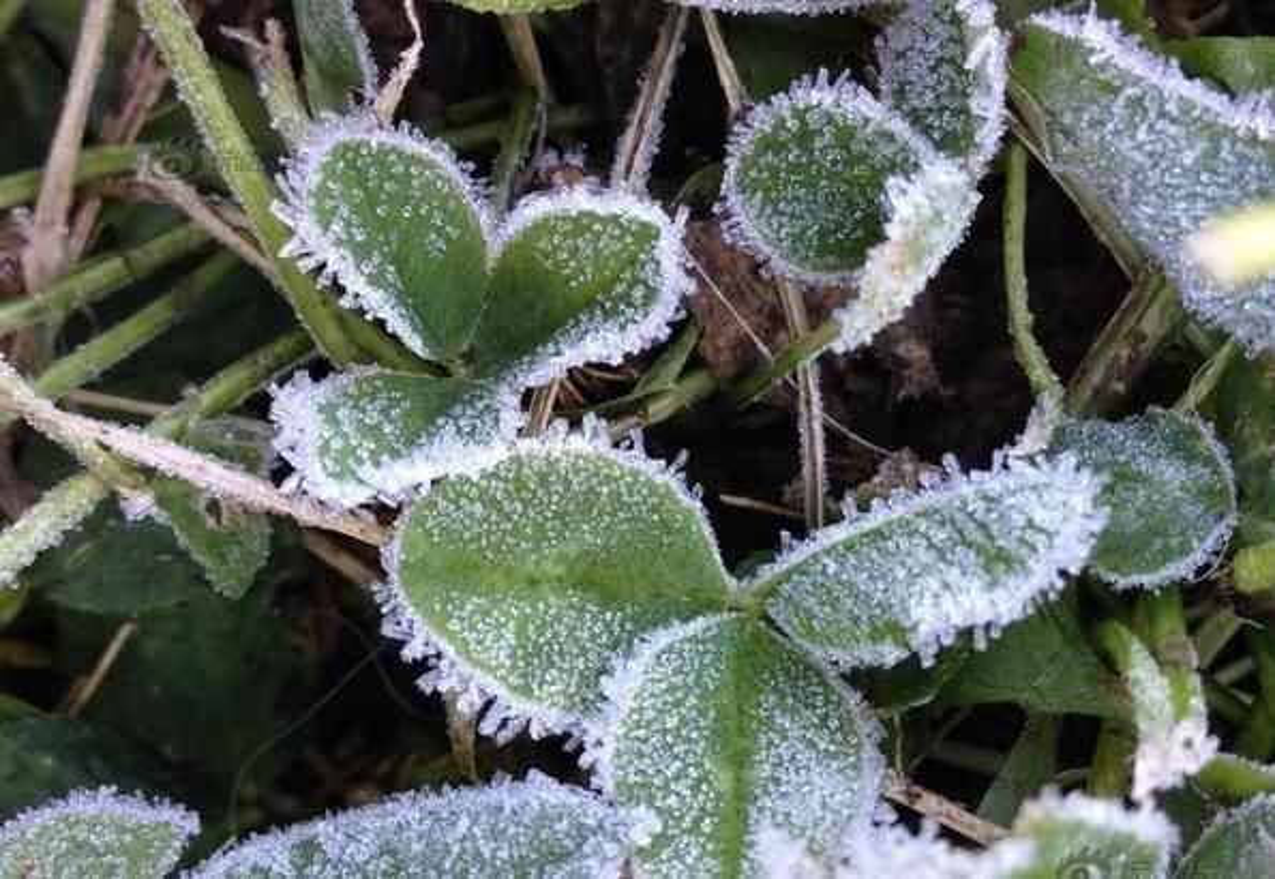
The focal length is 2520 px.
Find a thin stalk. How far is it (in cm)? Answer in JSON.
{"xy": [1018, 286], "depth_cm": 15.1}
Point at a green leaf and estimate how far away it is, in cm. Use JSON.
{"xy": [549, 579], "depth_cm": 14.0}
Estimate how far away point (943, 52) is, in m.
0.14
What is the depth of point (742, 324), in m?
0.16
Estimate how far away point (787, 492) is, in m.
0.16
